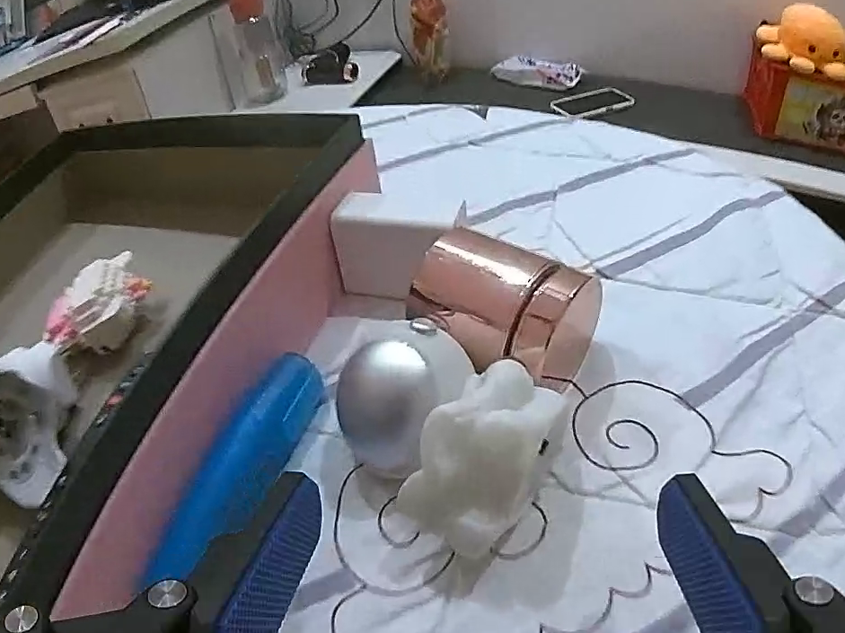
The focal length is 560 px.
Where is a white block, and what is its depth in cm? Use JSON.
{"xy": [384, 237], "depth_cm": 19.8}
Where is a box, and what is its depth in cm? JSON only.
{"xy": [818, 111], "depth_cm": 83.2}
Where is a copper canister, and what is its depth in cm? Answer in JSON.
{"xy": [508, 302], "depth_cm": 16.1}
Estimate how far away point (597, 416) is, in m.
0.174
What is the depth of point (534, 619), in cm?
13.2
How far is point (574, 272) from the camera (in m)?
0.167
